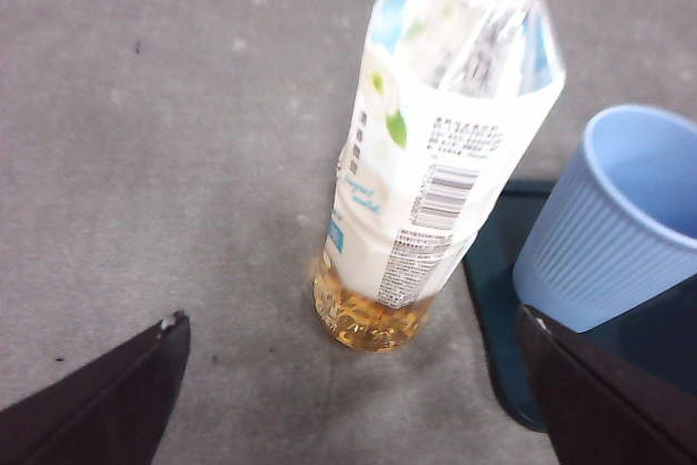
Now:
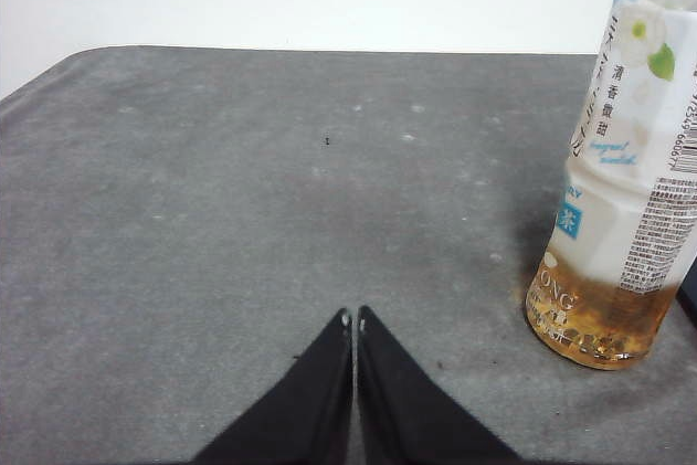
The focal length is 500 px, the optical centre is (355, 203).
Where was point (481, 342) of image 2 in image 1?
[262, 328]
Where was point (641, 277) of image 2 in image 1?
[394, 297]
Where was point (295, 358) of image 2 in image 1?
[60, 361]
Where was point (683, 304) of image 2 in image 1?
[467, 270]
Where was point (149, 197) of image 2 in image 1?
out of view
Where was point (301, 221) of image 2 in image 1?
[88, 174]
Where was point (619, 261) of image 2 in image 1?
[374, 284]
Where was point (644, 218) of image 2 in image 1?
[391, 257]
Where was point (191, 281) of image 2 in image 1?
out of view
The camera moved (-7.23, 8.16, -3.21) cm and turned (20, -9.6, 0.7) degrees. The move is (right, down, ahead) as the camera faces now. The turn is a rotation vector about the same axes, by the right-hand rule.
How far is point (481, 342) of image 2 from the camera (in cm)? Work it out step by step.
In image 1: (262, 328)
Lens distortion: small
Corrected for the turn = (262, 328) rotated by (-20, 9.6, -0.7) degrees = (342, 537)
Shift in y = 537 - 342 = 195 px
Pixels from centre = 537 - 203 = 334 px
Depth = (focal length · move down - pixels from centre · move ahead) / shift = (500 · 8.16 - 334 · (-3.21)) / 195 = (4080 - (-1072.14)) / 195 = 5152.14 / 195 = 26.4 cm
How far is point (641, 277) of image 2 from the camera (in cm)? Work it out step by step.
In image 1: (394, 297)
Lens distortion: small
Corrected for the turn = (394, 297) rotated by (-20, 9.6, -0.7) degrees = (496, 505)
Shift in y = 505 - 277 = 228 px
Pixels from centre = 505 - 203 = 302 px
Depth = (focal length · move down - pixels from centre · move ahead) / shift = (500 · 8.16 - 302 · (-3.21)) / 228 = (4080 - (-969.42)) / 228 = 5049.42 / 228 = 22.1 cm
